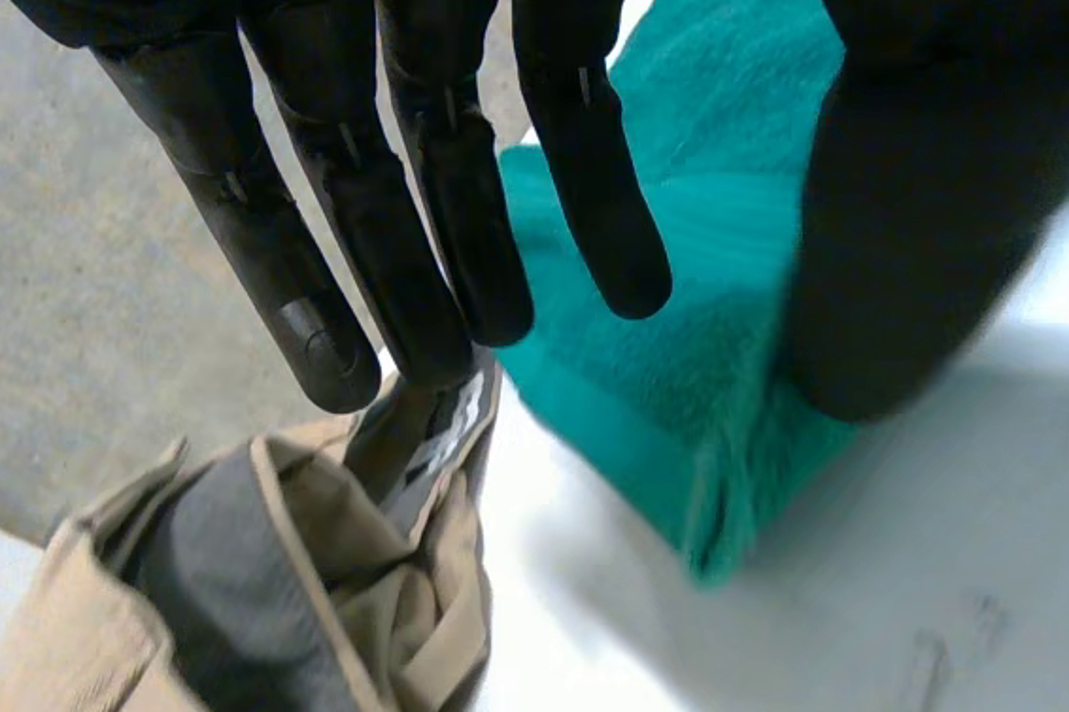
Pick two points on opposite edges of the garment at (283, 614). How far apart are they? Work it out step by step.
True size ≈ 10.8 cm
Edge pixels: (17, 614), (484, 614)
Size in pixels = 484 - 17 = 467 px
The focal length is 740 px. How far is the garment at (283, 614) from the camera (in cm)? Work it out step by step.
Depth = focal length · true size / size in pixels = 740 · 10.8 / 467 = 17.1 cm
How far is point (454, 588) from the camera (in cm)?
21.8
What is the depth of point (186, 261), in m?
0.574
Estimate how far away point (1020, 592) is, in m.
0.112
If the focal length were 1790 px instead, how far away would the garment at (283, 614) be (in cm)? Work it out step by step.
Depth = focal length · true size / size in pixels = 1790 · 10.8 / 467 = 41.4 cm
